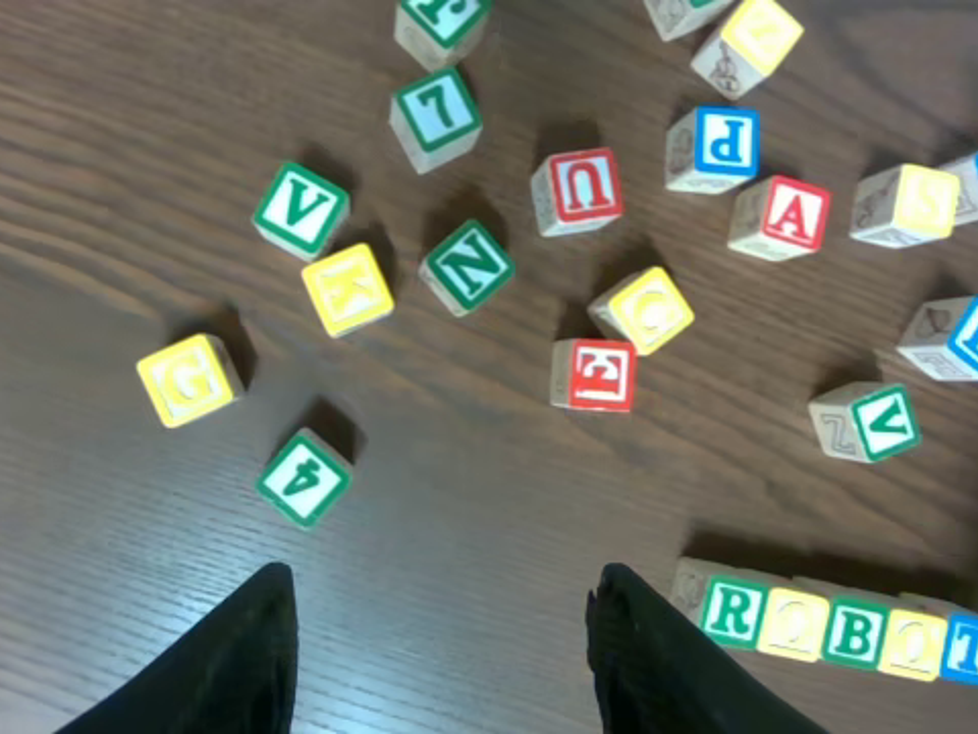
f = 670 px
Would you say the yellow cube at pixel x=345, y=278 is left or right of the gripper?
left

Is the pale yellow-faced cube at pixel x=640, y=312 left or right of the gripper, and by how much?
right: 8.9 cm

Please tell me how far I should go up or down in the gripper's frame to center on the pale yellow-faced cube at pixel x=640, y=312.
down: 3.4 cm

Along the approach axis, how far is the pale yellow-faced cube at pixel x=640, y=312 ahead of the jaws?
20.0 cm

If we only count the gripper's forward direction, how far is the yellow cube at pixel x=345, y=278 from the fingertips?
19.3 cm

